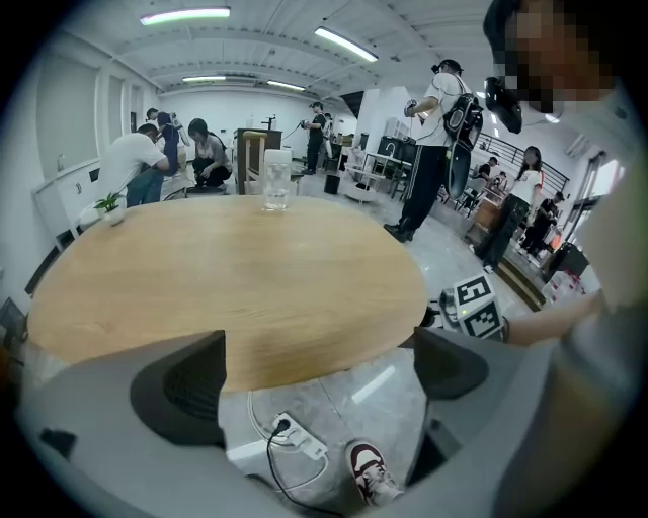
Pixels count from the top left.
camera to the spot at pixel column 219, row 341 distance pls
8.9 centimeters
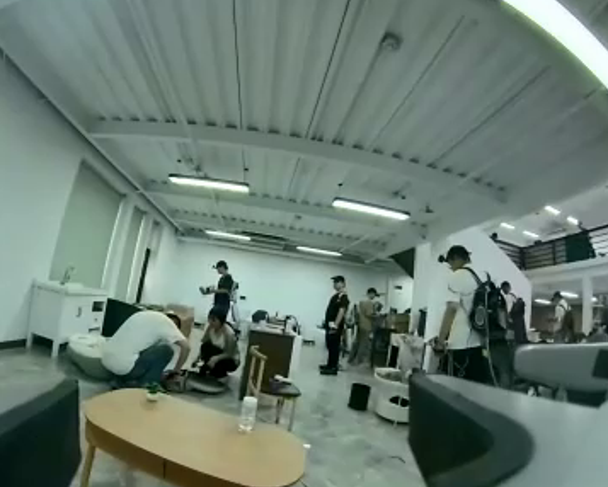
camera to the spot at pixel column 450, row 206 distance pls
395.4 centimeters
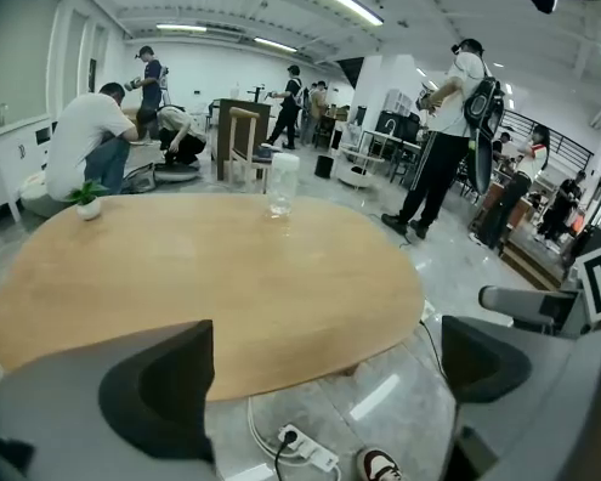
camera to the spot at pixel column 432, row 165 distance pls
109.8 centimeters
